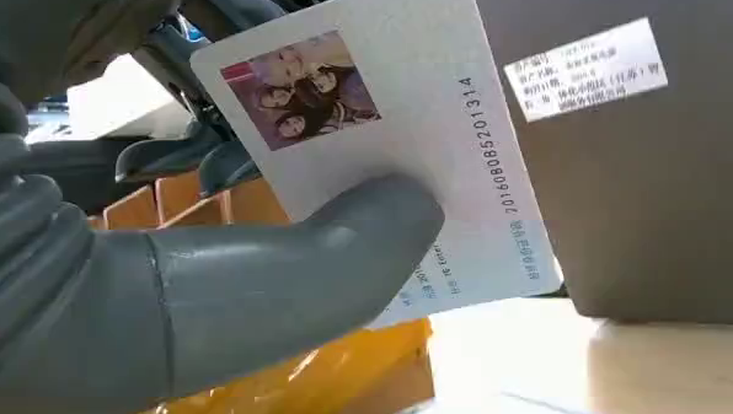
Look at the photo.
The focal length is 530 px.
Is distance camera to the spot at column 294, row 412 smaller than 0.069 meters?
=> no
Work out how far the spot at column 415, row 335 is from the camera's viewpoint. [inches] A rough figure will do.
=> around 8 inches
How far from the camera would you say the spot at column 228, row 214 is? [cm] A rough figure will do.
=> around 16 centimeters
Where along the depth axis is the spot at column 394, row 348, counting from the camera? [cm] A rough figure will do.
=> around 20 centimeters
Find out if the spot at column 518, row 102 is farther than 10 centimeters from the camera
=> yes
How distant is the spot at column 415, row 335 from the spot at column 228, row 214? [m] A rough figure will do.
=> around 0.09 meters
